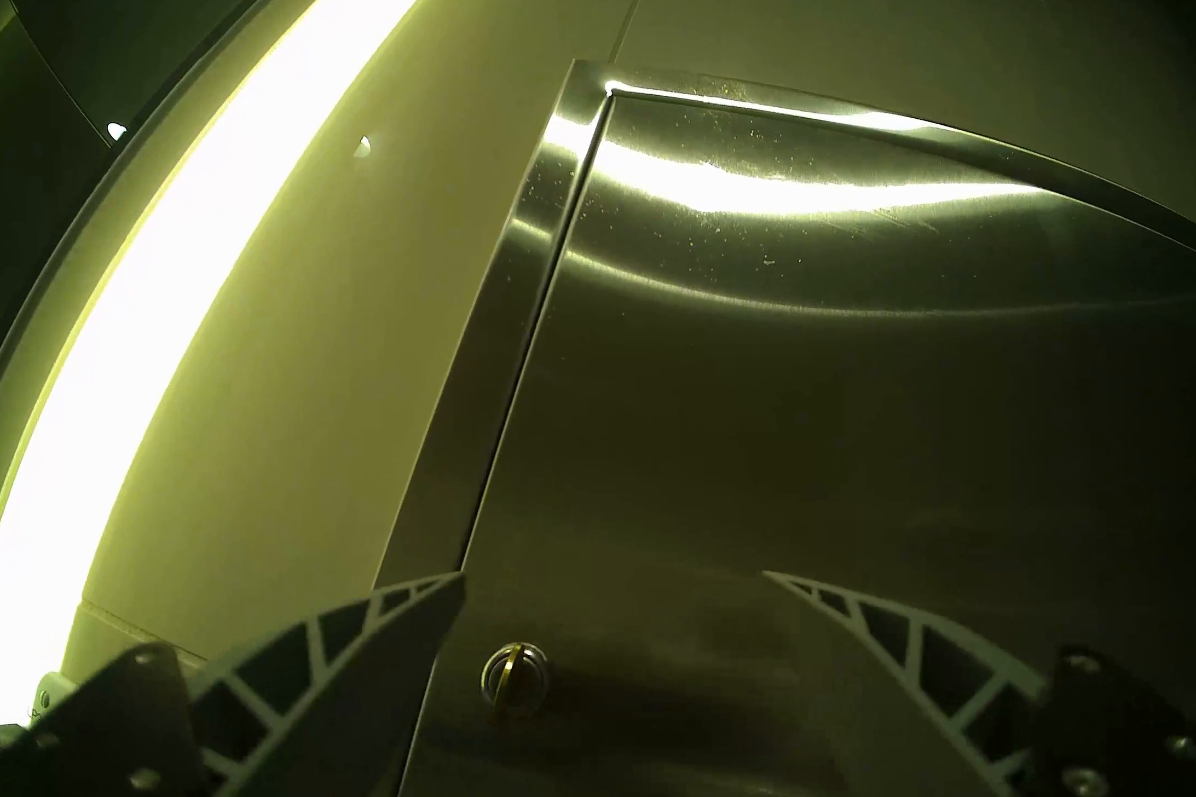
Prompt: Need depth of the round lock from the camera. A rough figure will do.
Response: 6in

